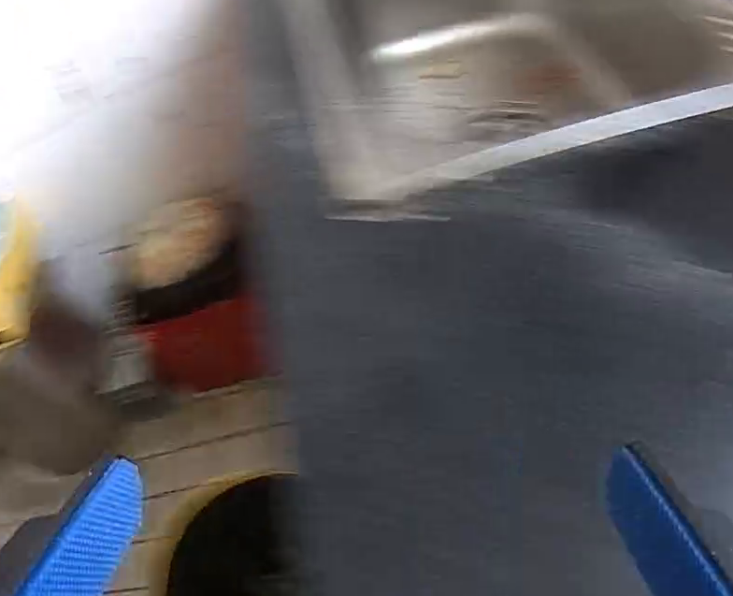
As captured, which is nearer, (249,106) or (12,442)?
(249,106)

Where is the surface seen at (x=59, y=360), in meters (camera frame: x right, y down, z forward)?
(-0.616, 0.126, 1.031)

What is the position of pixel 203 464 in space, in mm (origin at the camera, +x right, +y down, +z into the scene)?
(-332, 338, 1103)

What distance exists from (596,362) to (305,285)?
0.517 feet

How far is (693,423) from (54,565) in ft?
0.78

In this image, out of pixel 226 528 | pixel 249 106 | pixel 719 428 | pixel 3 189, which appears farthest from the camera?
pixel 3 189

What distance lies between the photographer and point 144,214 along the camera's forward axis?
1145 millimetres

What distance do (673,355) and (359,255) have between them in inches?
6.76

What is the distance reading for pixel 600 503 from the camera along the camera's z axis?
209 millimetres

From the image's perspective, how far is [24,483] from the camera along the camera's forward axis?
1.18 m

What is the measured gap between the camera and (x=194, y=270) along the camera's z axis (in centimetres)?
98.9

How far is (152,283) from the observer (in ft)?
3.27

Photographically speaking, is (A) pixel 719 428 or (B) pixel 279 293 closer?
(A) pixel 719 428

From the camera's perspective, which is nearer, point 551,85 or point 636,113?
point 636,113

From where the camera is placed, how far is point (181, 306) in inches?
39.72

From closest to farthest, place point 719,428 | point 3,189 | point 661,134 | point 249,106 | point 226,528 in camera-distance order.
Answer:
point 719,428 < point 661,134 < point 249,106 < point 226,528 < point 3,189

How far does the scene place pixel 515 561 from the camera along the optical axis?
0.20 meters

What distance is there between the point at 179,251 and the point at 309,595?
2.823ft

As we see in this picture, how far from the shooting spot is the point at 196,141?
1.05 m

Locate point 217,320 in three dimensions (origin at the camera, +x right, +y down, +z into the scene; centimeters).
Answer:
(-27.8, 4.2, 104.7)

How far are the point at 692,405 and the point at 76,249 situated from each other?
4.066ft

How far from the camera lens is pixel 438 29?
716 millimetres

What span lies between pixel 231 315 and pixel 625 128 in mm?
845
